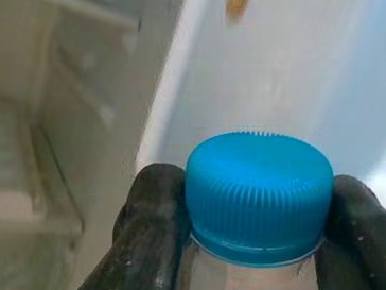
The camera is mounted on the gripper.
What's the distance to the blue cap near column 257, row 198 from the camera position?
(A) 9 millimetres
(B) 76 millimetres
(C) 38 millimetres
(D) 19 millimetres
(B)
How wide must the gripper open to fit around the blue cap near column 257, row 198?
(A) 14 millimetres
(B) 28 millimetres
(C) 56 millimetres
(B)
